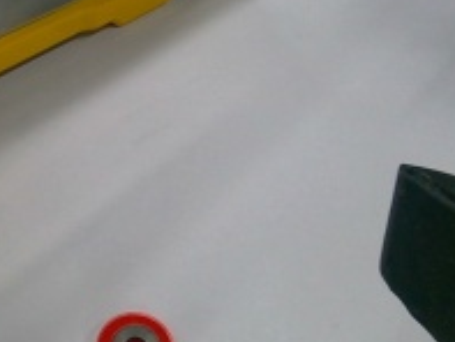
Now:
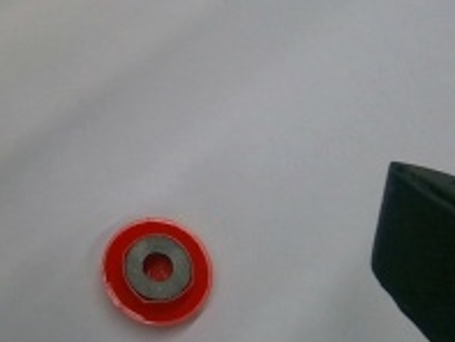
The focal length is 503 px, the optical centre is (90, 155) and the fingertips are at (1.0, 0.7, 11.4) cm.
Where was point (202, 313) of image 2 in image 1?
out of view
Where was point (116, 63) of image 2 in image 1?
[105, 197]
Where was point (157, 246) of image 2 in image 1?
[135, 332]
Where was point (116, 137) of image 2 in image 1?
[105, 253]
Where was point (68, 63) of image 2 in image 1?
[68, 198]
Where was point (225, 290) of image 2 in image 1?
out of view
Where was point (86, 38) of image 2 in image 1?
[82, 178]
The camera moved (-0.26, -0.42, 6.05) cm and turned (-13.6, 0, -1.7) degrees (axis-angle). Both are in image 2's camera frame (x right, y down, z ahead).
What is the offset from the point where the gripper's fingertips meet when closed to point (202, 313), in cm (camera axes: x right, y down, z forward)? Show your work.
Match in image 1: out of view, so can't triangulate
Depth by eye ≈ 13.4 cm
Right of the camera = (x − centre x) × depth / focal length = (202 − 90) × 13.4 / 503 = 3.0 cm
Down from the camera = (y − centre y) × depth / focal length = (313 − 155) × 13.4 / 503 = 4.2 cm
From the fingertips = (right, down, depth) − fingertips = (3.0, 4.2, 13.4) − (1.0, 0.7, 11.4) = (2.0, 3.5, 2.0) cm
Between the fingers? no
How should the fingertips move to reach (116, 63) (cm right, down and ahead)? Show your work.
Match in image 1: (105, 197)
Lens distortion: small
With the camera's turn undone = (105, 197) rotated by (13.6, 0, 1.7) degrees = (106, 77)
Parallax in y = 77 − 63 = 14 px
Pixels from centre = 77 − 155 = -78 px
Depth = (focal length × move down − pixels from centre × move ahead) / parallax = (503 × (-0.42) − (-78) × 6.05) / 14 = (-211.26 − (-471.9)) / 14 = 260.64 / 14 = 18.6 cm
Right of the camera = (x − centre x) × depth / focal length = (116 − 90) × 18.6 / 503 = 1.0 cm
Down from the camera = (y − centre y) × depth / focal length = (63 − 155) × 18.6 / 503 = -3.4 cm
From the fingertips = (right, down, depth) − fingertips = (1.0, -3.4, 18.6) − (1.0, 0.7, 11.4) = (0.0, -4.1, 7.2) cm
Between the fingers? no
